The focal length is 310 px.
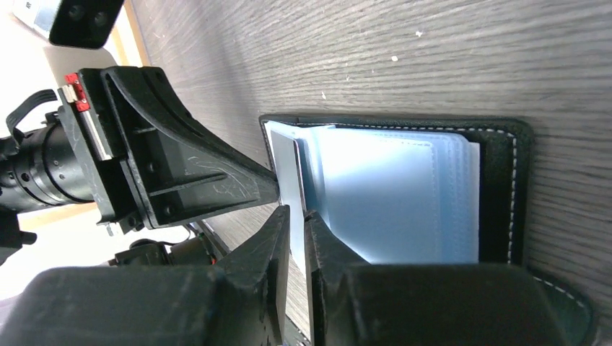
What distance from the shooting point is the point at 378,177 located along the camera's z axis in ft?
0.395

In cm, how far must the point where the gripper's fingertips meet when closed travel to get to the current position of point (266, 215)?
11.7

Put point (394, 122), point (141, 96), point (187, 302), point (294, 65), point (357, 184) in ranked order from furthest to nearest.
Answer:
point (141, 96)
point (294, 65)
point (357, 184)
point (394, 122)
point (187, 302)

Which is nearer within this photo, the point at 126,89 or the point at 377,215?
the point at 377,215

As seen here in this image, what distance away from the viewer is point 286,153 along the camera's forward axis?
172 millimetres

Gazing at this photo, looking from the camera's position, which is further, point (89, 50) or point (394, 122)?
point (89, 50)

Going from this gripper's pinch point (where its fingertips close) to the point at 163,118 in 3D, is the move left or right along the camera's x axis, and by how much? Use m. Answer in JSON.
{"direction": "left", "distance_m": 0.079}

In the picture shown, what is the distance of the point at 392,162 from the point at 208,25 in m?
0.195

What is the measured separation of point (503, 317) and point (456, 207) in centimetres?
7.2

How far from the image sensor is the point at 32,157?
19.1 cm

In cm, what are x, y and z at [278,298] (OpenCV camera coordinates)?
(-0.7, 3.8, 9.8)

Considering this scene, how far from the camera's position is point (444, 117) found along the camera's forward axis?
0.094 meters

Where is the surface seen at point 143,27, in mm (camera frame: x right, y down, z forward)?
(-236, -224, 460)

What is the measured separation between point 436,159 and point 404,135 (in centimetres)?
1.4

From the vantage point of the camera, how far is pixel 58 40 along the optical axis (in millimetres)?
173

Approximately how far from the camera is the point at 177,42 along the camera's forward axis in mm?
327

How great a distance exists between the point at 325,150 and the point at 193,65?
224 millimetres

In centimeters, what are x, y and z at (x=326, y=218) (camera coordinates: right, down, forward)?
(1.2, 2.1, 15.9)

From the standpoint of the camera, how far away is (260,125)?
0.213m

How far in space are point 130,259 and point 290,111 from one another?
41.1 centimetres

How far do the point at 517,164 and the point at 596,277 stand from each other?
0.031 m

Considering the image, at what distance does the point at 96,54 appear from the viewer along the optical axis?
0.196 metres

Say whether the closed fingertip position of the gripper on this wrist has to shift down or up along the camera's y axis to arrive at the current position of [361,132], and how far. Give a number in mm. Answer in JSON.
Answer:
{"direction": "up", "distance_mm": 35}

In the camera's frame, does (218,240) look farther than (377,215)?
Yes

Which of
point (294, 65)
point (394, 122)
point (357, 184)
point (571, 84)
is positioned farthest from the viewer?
point (294, 65)

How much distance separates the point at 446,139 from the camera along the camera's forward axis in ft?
0.304

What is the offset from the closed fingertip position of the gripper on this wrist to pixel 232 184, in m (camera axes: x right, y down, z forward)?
(-0.040, -0.014, 0.043)
